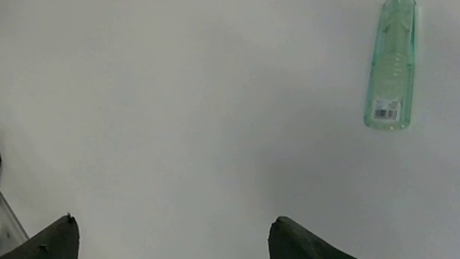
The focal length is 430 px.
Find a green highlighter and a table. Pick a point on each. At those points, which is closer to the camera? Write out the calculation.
Green highlighter: at (393, 62), depth ≈ 27.3 cm
Table: at (185, 60), depth ≈ 37.8 cm
Depths: 27.3 < 37.8
Closer: green highlighter
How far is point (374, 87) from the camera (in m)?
0.28
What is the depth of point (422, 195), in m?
0.27
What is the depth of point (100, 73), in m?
0.44
